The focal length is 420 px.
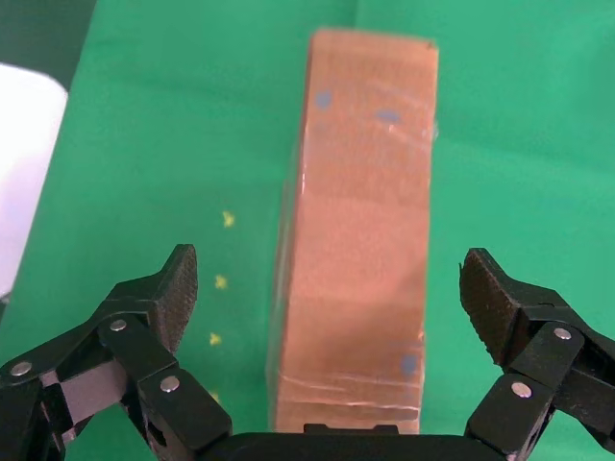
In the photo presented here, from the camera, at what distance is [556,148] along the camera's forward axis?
0.450 m

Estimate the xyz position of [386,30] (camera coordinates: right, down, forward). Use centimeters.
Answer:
(9.0, -22.6, 47.4)

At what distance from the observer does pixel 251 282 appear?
423 mm

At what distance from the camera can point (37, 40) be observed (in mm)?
476

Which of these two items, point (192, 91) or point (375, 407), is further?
point (192, 91)

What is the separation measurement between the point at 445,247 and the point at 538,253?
0.096 m

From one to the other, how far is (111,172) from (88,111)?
73 millimetres

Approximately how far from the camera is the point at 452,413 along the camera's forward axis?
40.0 cm

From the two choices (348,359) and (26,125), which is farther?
(26,125)

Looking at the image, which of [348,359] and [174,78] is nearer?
[348,359]

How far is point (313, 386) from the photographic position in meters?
0.131

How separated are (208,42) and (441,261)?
1.137ft

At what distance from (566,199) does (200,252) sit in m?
0.385

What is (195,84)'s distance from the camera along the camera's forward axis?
455 millimetres

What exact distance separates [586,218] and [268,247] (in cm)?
33.2

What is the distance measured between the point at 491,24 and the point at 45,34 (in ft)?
1.671

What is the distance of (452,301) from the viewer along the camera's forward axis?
41.9cm

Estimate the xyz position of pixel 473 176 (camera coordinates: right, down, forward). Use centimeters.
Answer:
(17.5, -5.7, 44.4)

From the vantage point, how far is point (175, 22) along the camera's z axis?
468 millimetres

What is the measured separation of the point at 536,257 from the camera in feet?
1.403

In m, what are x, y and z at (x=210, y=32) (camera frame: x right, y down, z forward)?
(-0.108, -0.221, 0.467)
